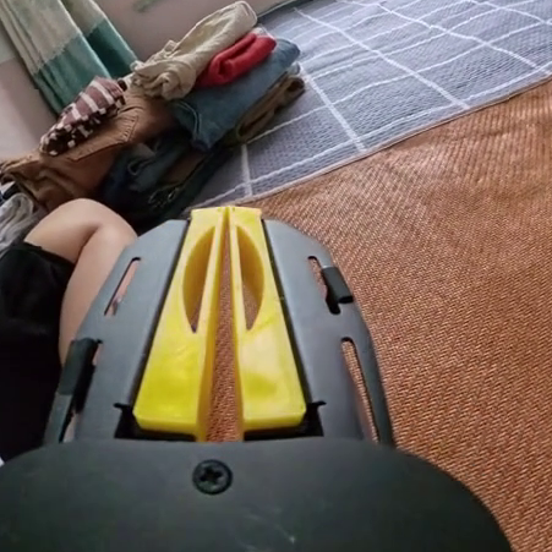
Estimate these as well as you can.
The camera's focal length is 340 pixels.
How much further from the camera does the surface at column 313, row 165 appear to be than the surface at column 4, row 335 (centimeters)? Leave out the unit.
23.7
What depth does the camera see the surface at column 300, row 158 at (centimeters)? Leave out the unit.
53.1
Does the camera see the surface at column 518, row 98 from a shorter distance than the surface at column 28, row 436?
no
The surface at column 88, row 27 is how far from the camera (centimeters)? Leave out the unit.
118.3
If I'm looking through this camera, how far away is the surface at column 473, row 422 (centimeters)? Leave out the unit.
22.6
How far apart are the surface at column 313, row 165 and the surface at column 28, row 436 in real space, point to point (centimeters)? Leave out the unit.
49.3
